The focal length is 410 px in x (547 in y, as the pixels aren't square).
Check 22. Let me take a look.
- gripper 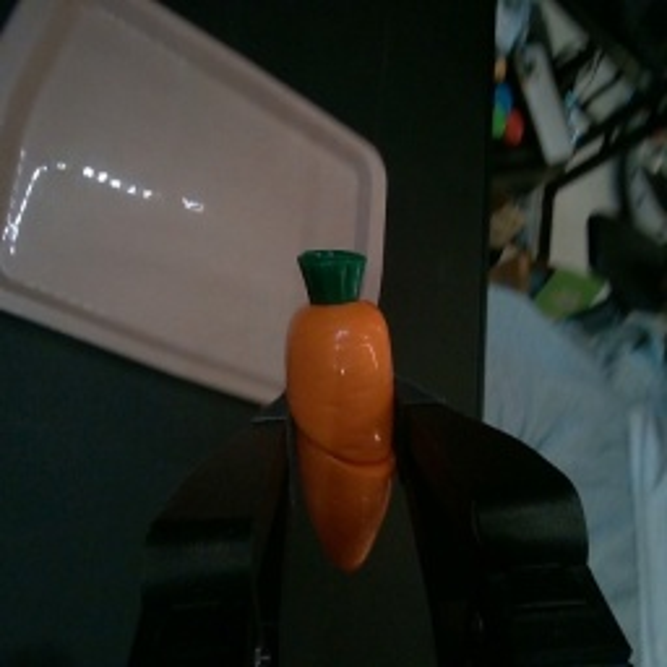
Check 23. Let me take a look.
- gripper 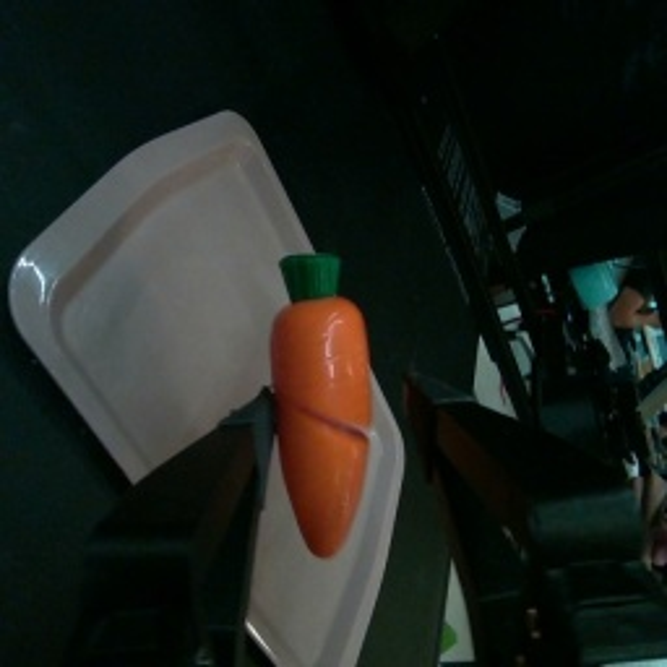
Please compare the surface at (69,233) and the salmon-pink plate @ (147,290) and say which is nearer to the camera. the surface at (69,233)
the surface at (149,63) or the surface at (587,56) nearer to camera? the surface at (149,63)
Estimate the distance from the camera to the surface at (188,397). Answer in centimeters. 21.3 centimeters
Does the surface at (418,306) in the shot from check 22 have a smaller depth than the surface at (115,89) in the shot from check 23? no
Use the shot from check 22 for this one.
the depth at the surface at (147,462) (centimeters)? 23.6 centimeters
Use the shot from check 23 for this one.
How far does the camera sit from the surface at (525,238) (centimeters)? 73.9 centimeters
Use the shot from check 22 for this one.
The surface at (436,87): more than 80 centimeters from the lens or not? no
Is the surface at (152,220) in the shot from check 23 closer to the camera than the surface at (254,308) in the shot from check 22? yes
